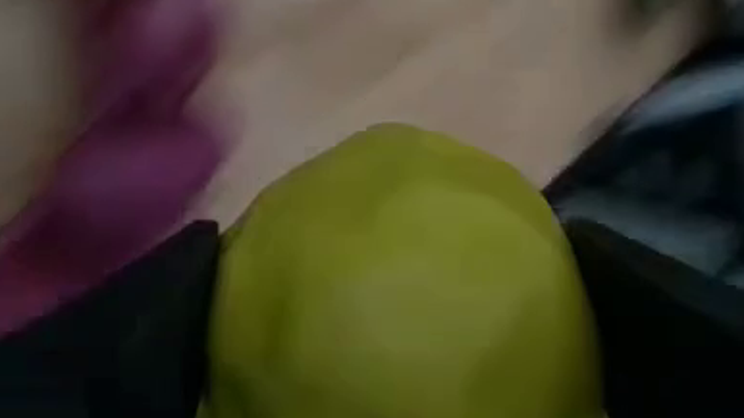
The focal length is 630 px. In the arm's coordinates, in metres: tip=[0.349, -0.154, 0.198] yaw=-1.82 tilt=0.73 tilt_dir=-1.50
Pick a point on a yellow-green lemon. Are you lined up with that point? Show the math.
Yellow-green lemon: pixel (390, 303)
Going straight down, the gripper lands at: (109, 160)
Gap right in the image ≈ -0.021 m, after correcting for the viewing angle (in raw pixels, the point is right of the landing spot)
Gap up in the image ≈ 0.003 m
Image right, in the arm's axes = (cos(yaw), sin(yaw)) = (cos(-1.82), sin(-1.82)) = (-0.247, -0.969)
Image up, in the arm's axes = (-sin(yaw), cos(yaw)) = (0.969, -0.247)
Move = gap right × image right + gap up × image up = -0.021 × (-0.247, -0.969) + 0.003 × (0.969, -0.247) = (0.008, 0.020) m
Target = tip + move = (0.349, -0.154) + (0.008, 0.020) = (0.357, -0.134) m
Distance to move = √(0.008² + 0.020²) = 0.022 m
Lined up (within 0.02 m)? 0.022 ≥ 0.02, so no
